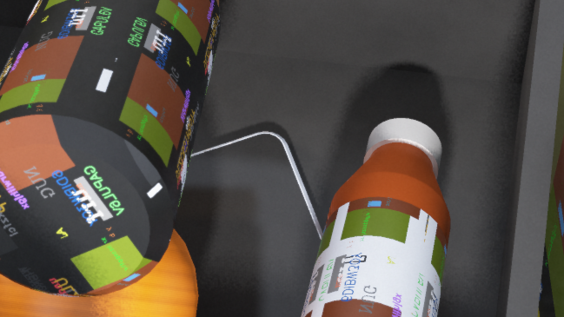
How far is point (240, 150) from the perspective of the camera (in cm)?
55.5

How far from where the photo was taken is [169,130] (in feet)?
1.29

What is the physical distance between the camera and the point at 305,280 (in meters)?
0.52

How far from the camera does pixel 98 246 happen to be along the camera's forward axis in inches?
15.07

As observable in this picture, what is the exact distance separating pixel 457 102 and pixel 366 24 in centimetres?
5.4

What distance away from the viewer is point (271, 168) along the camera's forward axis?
1.804 ft

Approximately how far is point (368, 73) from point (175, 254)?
16.7cm

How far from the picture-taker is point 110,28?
1.345 ft

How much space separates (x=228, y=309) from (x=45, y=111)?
0.17 m

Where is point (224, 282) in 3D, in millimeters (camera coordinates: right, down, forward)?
(-23, 50, 525)

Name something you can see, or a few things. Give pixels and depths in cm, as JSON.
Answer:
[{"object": "jar", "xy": [90, 128], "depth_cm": 36.6}, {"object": "bottle", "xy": [376, 277], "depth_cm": 43.5}]

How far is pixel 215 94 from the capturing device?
0.58 m

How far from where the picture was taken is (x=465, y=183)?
549mm

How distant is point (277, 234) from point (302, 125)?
5.9 cm

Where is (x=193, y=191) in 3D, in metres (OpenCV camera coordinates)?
(-0.037, 0.014, 0.547)
